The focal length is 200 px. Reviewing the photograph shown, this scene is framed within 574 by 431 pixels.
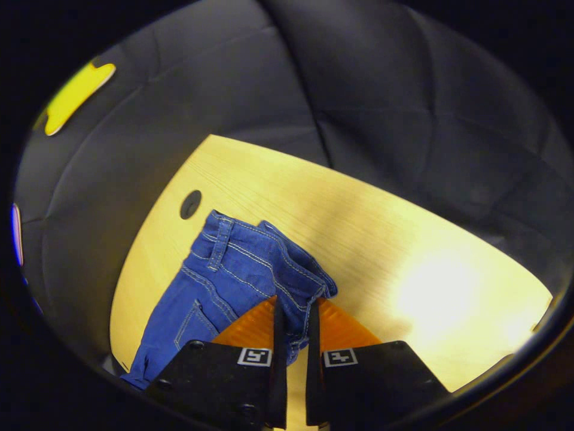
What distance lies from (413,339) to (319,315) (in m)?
0.126

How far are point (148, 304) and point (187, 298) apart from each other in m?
0.138

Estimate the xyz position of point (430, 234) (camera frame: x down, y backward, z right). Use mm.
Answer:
(22, -160, 151)

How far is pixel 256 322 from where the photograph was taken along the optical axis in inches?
3.78

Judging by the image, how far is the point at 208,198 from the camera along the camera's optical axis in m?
0.281

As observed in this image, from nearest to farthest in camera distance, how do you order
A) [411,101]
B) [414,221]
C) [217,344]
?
[217,344]
[414,221]
[411,101]

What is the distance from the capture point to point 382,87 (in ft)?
0.837

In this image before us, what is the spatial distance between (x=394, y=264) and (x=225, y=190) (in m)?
0.248

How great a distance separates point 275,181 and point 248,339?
0.212 m

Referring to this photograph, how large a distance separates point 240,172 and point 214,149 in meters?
0.117

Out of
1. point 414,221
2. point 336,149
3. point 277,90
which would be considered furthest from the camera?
point 336,149

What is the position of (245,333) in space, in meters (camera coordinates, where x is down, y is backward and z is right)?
(0.072, -0.084, -0.023)

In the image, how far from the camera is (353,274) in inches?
6.84

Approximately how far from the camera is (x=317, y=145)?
0.538 meters

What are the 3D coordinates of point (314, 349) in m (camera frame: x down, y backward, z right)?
(0.072, -0.069, 0.013)

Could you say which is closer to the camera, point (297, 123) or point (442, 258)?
point (442, 258)

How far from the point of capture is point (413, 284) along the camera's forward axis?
5.79 inches

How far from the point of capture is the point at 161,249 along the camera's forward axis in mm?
275

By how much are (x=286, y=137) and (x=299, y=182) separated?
0.310 m

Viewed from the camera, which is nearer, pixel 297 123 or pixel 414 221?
pixel 414 221

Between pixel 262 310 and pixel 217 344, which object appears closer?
pixel 217 344

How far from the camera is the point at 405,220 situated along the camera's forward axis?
176mm

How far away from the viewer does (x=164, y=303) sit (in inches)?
8.38
